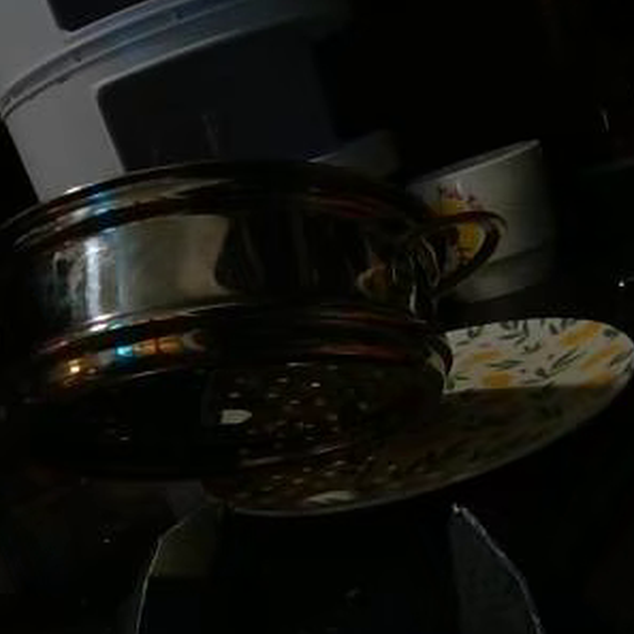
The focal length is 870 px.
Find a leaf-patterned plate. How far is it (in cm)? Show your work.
Pixel: (528, 378)
Edge pixels: (247, 513), (615, 329)
Span in the image = √((615 - 247)² + (513 - 329)²) = 411 px
Actual span ≈ 17.2 cm
Depth = focal length · actual span / span in the image = 870 · 17.2 / 411 = 36.4 cm
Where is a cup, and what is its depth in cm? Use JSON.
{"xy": [504, 182], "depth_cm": 50.5}
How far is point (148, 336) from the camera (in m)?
0.241
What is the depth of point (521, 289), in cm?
52.2
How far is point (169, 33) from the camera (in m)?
0.463
